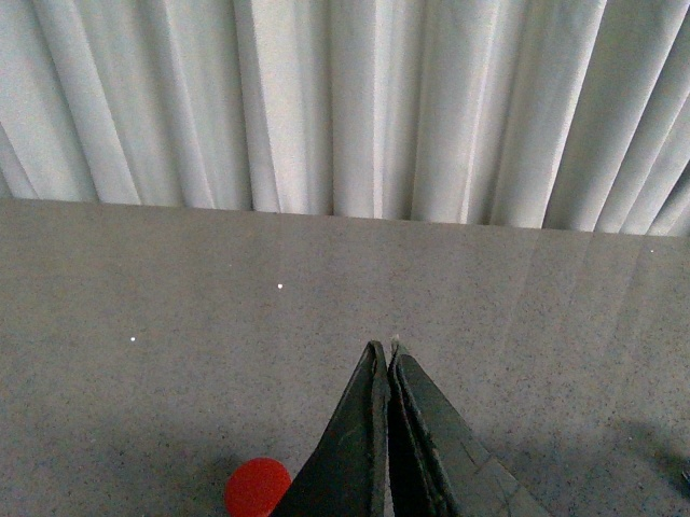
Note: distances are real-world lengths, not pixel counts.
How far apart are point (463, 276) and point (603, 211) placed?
275 mm

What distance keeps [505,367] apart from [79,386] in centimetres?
41.0

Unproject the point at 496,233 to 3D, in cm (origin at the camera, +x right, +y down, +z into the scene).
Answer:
(23.9, -5.0, 67.6)

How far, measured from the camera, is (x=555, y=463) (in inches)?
13.31

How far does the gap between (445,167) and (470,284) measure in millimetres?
191

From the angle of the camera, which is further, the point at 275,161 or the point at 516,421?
the point at 275,161

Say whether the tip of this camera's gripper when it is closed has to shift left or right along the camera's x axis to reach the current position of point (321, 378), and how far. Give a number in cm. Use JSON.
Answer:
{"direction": "left", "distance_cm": 3.1}

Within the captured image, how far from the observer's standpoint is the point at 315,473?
0.203 ft

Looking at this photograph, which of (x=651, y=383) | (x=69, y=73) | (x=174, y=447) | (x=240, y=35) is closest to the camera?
(x=174, y=447)

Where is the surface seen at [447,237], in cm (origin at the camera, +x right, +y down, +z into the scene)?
(15.8, -4.2, 65.9)

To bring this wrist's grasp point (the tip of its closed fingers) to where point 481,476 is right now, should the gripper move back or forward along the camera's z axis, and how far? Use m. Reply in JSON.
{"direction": "back", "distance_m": 0.040}

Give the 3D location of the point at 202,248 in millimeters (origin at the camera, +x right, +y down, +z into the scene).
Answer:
(-206, -24, 621)

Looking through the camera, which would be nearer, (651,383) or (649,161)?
(651,383)

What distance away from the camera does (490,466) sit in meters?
0.063

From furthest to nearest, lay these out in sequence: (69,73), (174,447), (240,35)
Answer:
(69,73), (240,35), (174,447)

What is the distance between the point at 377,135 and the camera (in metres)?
0.624

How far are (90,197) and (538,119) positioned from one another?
2.404 ft

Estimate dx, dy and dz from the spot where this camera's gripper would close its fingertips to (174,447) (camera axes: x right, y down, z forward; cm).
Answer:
(-14.8, 12.8, 24.8)

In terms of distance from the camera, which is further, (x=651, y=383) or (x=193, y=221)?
(x=193, y=221)

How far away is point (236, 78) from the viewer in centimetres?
60.4

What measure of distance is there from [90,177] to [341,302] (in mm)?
510

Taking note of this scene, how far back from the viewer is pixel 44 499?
12.34 inches

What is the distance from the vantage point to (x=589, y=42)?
508 mm

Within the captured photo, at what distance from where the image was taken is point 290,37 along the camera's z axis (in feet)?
1.861

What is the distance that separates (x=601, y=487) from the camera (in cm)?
32.1

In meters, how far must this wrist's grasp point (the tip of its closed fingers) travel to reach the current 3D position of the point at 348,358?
0.344

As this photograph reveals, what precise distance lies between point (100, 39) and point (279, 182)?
0.307 m
